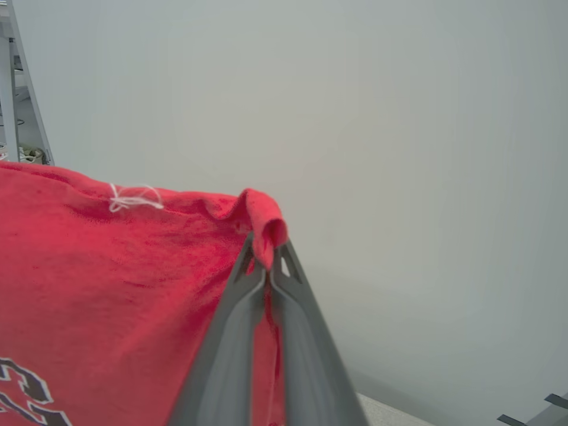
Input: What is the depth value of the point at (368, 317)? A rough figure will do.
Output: Approximately 21in.
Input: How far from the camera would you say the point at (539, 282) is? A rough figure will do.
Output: It's 15in away.
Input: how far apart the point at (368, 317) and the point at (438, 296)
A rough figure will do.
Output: About 5in apart.
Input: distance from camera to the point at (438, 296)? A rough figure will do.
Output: Estimated at 18in.
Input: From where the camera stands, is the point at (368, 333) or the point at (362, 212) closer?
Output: Closer: the point at (362, 212)
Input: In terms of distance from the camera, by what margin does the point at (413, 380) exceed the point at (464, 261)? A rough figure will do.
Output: That's about 6in.
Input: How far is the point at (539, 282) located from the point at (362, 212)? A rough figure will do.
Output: 9in or so.
